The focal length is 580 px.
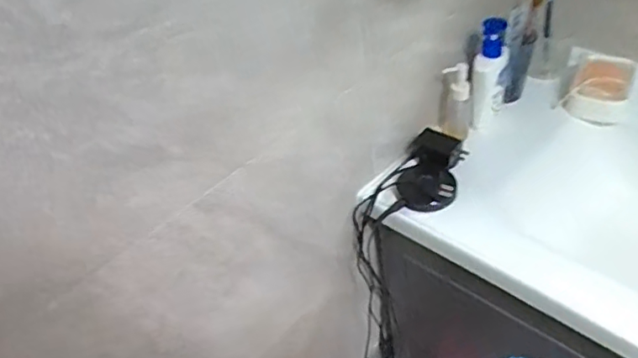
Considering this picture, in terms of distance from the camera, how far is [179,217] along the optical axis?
1.991 feet

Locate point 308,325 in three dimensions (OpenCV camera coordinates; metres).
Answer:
(-0.015, 0.216, 0.843)

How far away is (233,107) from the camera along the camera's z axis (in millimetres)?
582

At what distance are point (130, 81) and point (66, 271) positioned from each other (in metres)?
0.190

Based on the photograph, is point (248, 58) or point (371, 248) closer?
point (248, 58)

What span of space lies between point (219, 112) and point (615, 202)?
64.1 cm

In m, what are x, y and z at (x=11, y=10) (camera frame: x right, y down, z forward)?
(-0.205, -0.112, 0.393)

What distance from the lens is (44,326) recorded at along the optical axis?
20.92 inches

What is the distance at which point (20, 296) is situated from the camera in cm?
50.5

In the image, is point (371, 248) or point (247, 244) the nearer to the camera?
point (247, 244)

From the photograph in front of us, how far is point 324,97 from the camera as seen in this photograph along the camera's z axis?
700 millimetres

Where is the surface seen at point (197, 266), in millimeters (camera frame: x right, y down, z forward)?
(-137, 100, 653)

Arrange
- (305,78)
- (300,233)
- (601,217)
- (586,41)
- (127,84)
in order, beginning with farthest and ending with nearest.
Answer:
(586,41)
(601,217)
(300,233)
(305,78)
(127,84)

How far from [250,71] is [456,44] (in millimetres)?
412

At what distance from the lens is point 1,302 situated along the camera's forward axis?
493 millimetres

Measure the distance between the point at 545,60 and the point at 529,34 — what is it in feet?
0.371

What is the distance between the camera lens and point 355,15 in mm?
701

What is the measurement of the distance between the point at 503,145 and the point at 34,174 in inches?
26.56

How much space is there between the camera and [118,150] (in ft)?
1.673

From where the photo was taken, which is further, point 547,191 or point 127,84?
point 547,191

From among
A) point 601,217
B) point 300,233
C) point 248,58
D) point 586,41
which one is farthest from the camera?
point 586,41

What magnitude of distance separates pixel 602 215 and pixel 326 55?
1.668 feet

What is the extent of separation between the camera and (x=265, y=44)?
0.608m
